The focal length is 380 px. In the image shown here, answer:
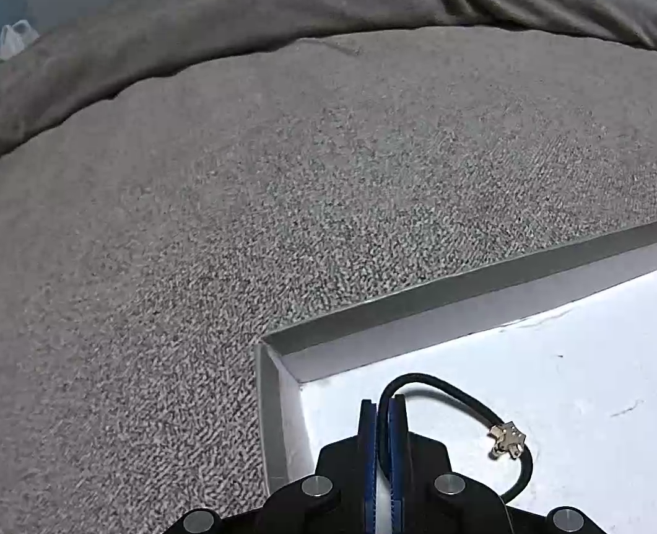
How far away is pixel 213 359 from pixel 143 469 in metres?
0.058

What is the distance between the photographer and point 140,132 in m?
0.334

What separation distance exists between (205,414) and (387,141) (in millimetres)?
196

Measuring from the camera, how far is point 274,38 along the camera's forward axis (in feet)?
1.416

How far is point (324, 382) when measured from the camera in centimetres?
14.2

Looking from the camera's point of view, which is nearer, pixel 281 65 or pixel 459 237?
pixel 459 237

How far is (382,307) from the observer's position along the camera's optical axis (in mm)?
127

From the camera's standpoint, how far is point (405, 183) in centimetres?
21.1

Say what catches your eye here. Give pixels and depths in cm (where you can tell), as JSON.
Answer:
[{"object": "shallow white tray", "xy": [509, 280], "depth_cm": 12.8}, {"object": "black cord bracelet", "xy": [447, 388]}, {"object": "small metal star charm", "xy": [507, 438], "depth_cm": 11.4}]

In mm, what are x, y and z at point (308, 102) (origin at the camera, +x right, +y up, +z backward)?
(-21, 139, -302)

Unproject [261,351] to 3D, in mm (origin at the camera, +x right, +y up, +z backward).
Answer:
(-22, -27, -120)

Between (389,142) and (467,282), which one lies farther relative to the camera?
(389,142)

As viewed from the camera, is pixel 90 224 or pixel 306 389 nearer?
pixel 306 389

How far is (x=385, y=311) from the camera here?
0.127 meters

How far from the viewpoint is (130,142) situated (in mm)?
325

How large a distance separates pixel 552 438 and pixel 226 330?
0.467 ft

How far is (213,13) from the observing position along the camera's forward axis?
16.52 inches

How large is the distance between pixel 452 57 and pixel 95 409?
41.3cm
